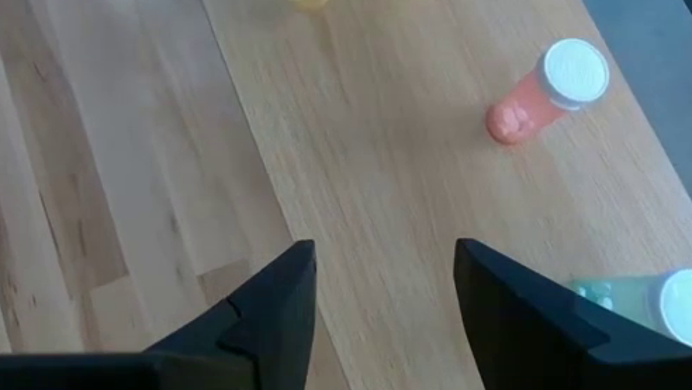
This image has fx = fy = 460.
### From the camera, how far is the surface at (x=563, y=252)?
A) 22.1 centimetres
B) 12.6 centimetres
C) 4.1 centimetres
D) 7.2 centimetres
A) 22.1 centimetres

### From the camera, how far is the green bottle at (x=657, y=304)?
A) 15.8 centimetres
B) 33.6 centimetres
A) 15.8 centimetres

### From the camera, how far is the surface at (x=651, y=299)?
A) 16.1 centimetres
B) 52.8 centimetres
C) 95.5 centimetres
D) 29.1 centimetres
A) 16.1 centimetres

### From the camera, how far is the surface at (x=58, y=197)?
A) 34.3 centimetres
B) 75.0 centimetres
A) 34.3 centimetres

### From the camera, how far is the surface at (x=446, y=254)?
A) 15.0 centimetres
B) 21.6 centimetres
B) 21.6 centimetres

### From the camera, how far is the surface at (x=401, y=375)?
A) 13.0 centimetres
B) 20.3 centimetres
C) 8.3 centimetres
B) 20.3 centimetres

